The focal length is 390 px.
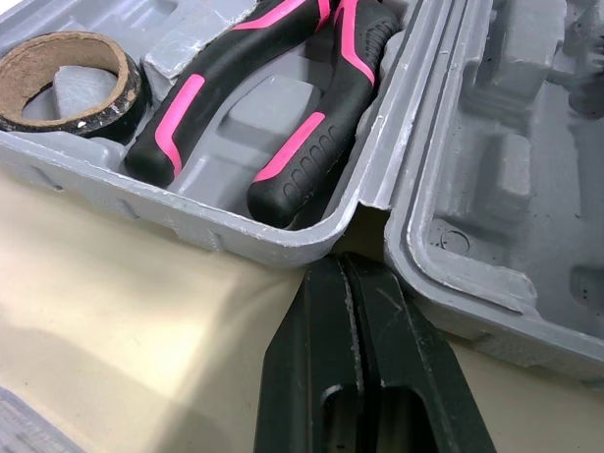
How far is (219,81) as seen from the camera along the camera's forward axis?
0.108 meters

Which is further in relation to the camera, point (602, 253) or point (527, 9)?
point (527, 9)

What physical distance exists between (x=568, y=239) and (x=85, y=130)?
0.429 feet

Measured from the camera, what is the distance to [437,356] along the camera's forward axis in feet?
0.199

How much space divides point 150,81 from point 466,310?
4.06 inches

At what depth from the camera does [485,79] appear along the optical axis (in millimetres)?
124

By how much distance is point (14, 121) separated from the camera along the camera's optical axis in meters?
0.097

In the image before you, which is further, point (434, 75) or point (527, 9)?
point (527, 9)

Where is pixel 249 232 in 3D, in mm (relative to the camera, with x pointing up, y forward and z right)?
(-1, 77, -10)

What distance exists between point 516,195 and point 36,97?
140 mm

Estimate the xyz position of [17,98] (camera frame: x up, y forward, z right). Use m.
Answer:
(0.036, 0.110, -0.081)

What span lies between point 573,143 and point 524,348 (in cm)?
8.2

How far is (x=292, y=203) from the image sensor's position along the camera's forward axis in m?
0.089

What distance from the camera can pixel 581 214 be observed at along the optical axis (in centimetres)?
10.7

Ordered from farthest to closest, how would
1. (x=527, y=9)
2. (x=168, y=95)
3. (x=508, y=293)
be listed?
(x=527, y=9), (x=168, y=95), (x=508, y=293)

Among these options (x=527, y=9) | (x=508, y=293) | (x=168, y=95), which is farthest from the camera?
(x=527, y=9)

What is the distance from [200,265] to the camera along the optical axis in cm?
10.1

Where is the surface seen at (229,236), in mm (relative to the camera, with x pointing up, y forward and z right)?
(-2, 79, -15)

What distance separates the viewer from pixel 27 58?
4.41 inches

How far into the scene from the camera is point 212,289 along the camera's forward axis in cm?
9.8

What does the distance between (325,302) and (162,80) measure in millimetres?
82

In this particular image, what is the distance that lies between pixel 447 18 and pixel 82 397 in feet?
0.476

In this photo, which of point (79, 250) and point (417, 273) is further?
point (79, 250)
